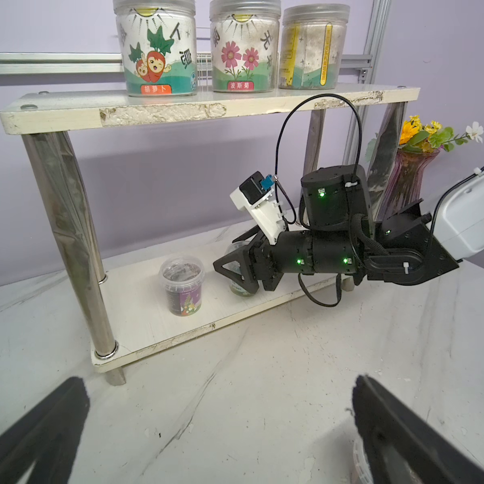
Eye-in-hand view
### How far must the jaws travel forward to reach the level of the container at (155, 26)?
25.5 centimetres.

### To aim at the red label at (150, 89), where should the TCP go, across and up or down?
Left 7.6 centimetres; up 8.9 centimetres.

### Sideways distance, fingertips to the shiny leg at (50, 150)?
Left 14.6 centimetres.

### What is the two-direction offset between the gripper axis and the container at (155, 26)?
Left 6.4 centimetres; up 14.0 centimetres.

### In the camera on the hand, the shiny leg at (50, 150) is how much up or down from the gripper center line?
Up 4.6 centimetres.

